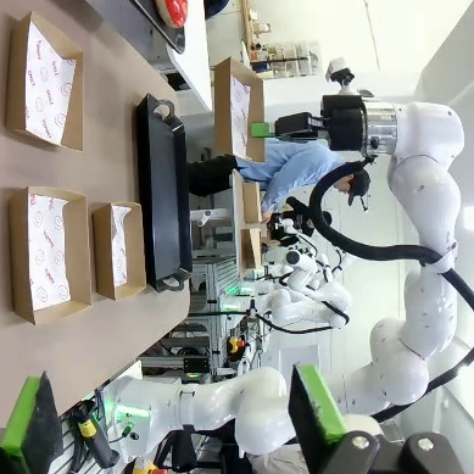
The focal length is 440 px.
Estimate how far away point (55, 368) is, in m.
0.518
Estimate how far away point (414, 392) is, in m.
0.732
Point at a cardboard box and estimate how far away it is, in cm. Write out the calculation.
Location: (76, 210)
Edges: (47, 187), (53, 321)
Apparent size = √((53 − 47)² + (321 − 187)²) = 134 px
Physical size ≈ 15.9 cm
Distance = focal length × physical size / apparent size = 440 × 15.9 / 134 = 52.2 cm
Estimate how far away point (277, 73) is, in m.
4.390
